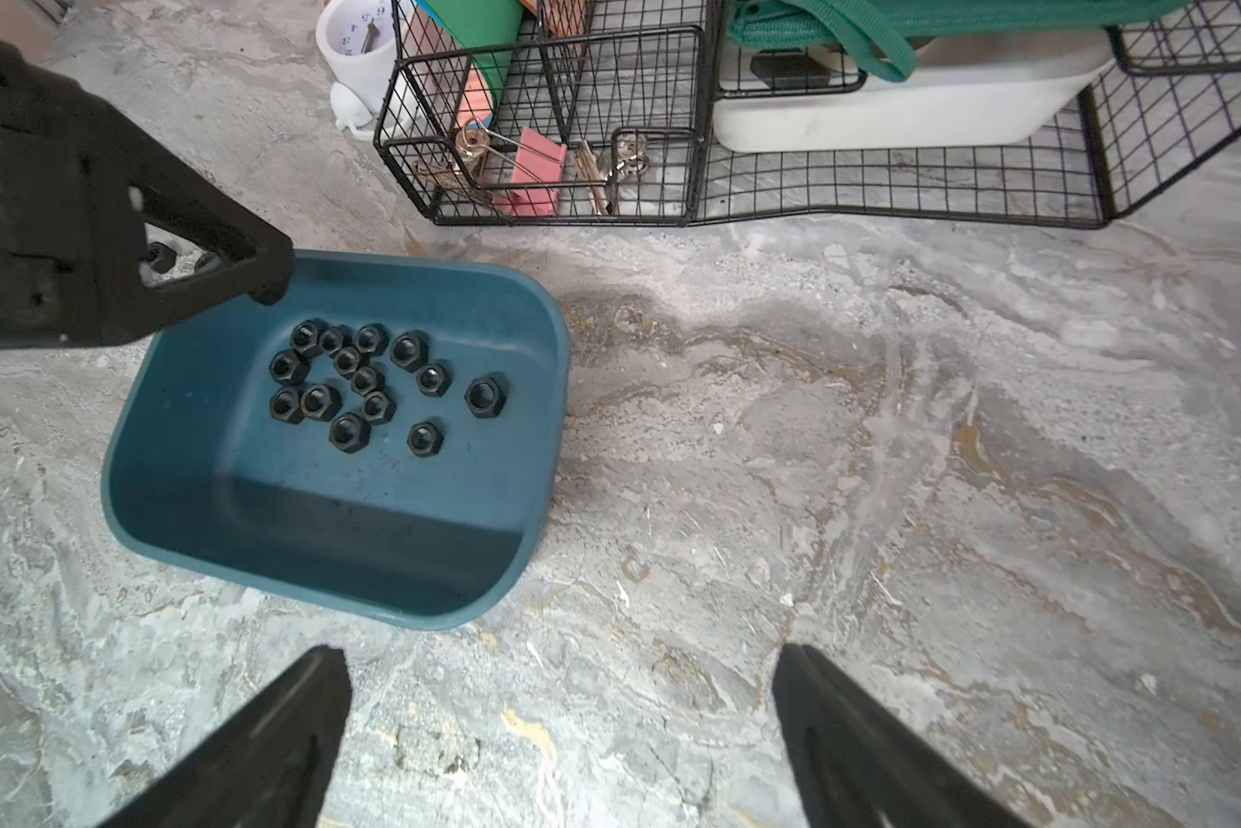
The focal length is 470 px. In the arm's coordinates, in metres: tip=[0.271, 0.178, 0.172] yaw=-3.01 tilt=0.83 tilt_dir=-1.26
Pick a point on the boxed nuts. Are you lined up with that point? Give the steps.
Boxed nuts: pixel (348, 432)
Spot straight below the gripper: (631, 619)
Error right in the image ≈ -0.173 m
Error up in the image ≈ 0.101 m
Image right, in the arm's axes = (cos(yaw), sin(yaw)) = (cos(-3.01), sin(-3.01)) = (-0.991, -0.131)
Image up, in the arm's axes = (-sin(yaw), cos(yaw)) = (0.131, -0.991)
Move = error right × image right + error up × image up = -0.173 × (-0.991, -0.131) + 0.101 × (0.131, -0.991) = (0.185, -0.077) m
New position = tip + move = (0.271, 0.178) + (0.185, -0.077) = (0.456, 0.101) m
Length of the move = √(0.185² + (-0.077)²) = 0.200 m
Lined up (within 0.02 m)? 0.200 ≥ 0.02, so no
